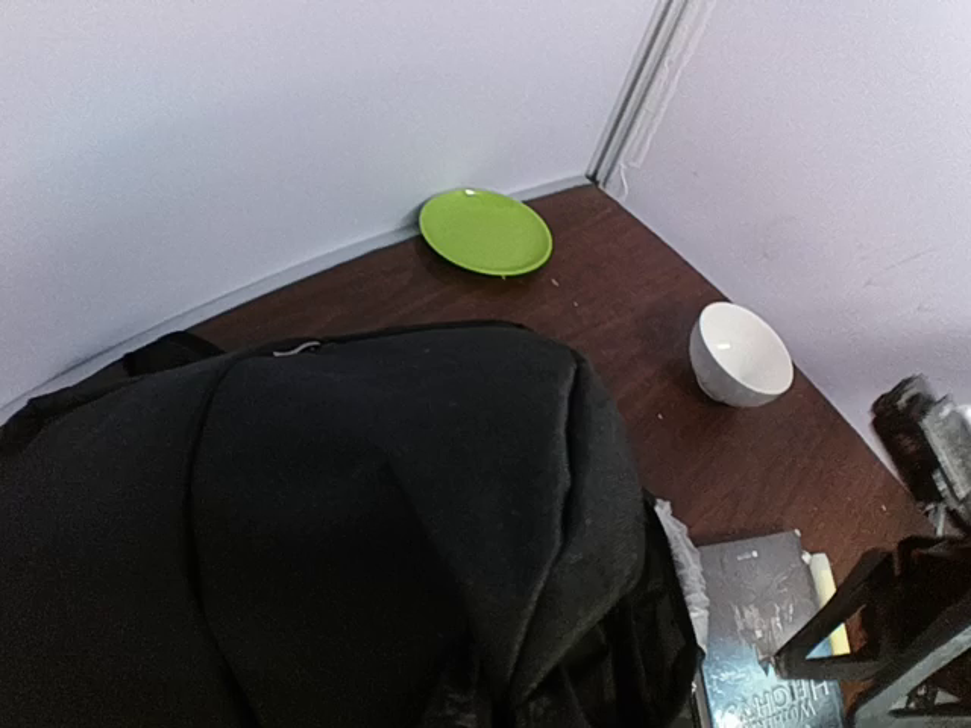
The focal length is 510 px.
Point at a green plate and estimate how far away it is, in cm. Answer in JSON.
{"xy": [483, 231], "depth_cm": 56.6}
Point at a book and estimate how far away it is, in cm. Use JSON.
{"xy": [756, 577], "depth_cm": 37.6}
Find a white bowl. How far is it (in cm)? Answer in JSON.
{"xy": [739, 357], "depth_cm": 51.5}
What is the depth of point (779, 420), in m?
0.520
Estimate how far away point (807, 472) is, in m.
0.487
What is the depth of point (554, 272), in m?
0.565
